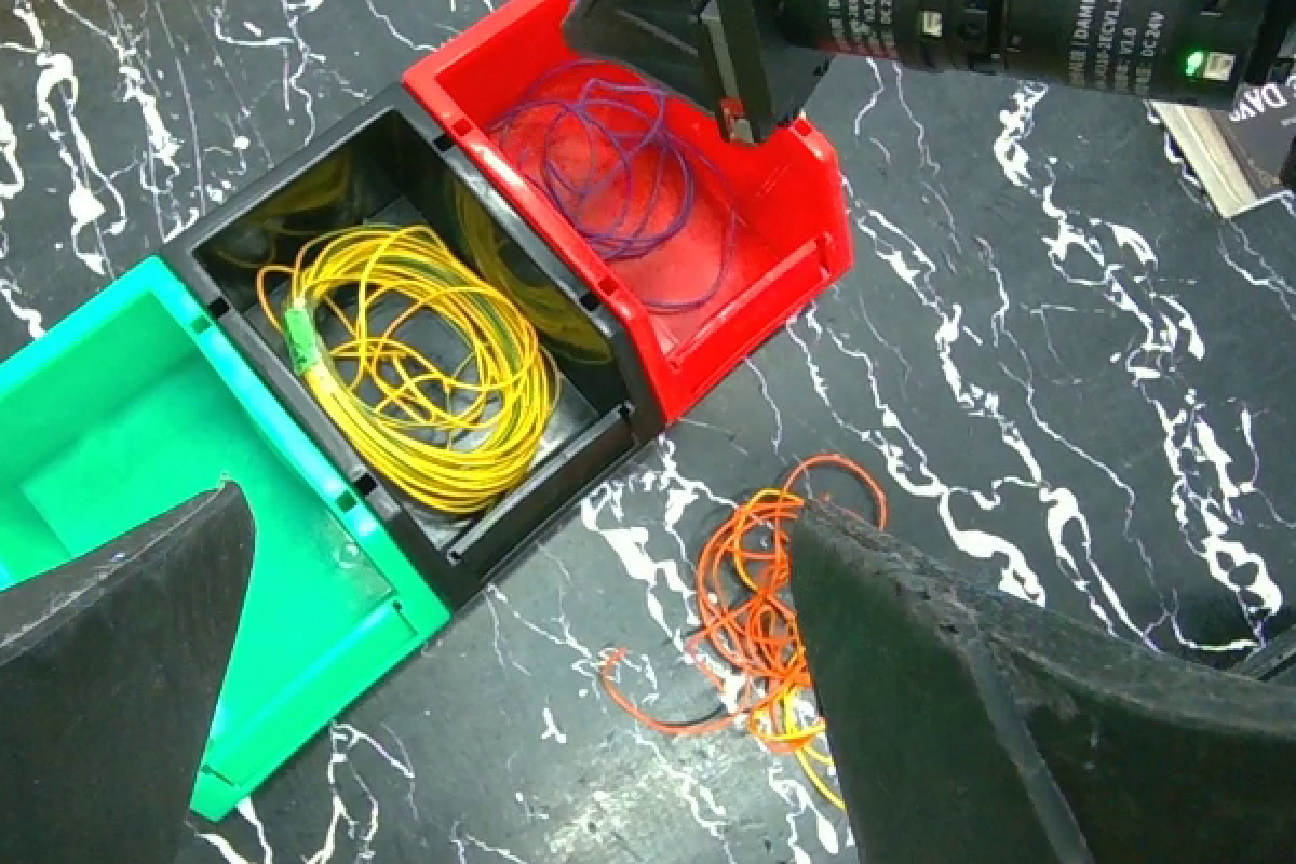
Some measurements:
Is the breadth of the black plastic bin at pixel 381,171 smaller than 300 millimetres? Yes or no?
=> yes
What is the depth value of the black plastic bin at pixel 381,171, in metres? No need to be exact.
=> 0.42
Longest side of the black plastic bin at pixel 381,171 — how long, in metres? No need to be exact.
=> 0.18
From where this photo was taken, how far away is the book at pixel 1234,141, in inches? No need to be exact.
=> 19
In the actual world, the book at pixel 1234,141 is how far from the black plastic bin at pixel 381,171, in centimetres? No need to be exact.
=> 43
